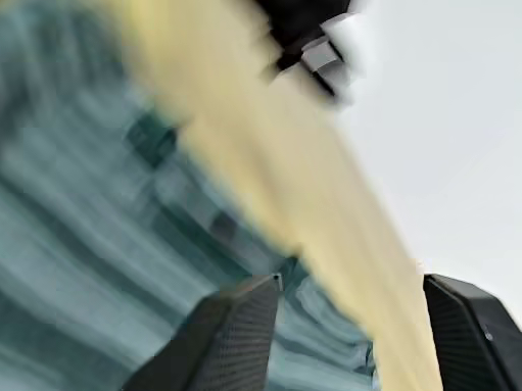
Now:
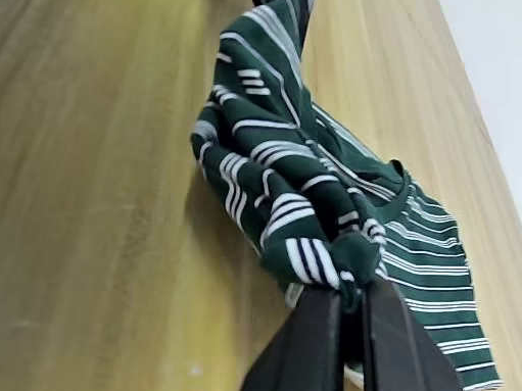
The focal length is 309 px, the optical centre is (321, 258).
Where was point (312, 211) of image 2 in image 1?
moved
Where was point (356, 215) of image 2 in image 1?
moved
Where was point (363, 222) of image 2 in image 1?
moved
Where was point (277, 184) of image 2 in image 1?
moved
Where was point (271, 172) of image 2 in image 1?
moved
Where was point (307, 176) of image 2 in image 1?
moved
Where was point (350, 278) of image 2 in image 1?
moved
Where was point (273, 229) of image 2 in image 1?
moved
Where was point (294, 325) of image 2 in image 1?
on the gripper
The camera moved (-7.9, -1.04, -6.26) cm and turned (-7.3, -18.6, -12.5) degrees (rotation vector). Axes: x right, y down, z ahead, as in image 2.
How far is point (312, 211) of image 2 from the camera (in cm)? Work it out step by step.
Match in image 1: it moved, so can't triangulate
Depth by eye ~ 10.3 cm
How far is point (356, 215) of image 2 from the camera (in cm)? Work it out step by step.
Match in image 1: it moved, so can't triangulate
Depth by eye ~ 10.5 cm
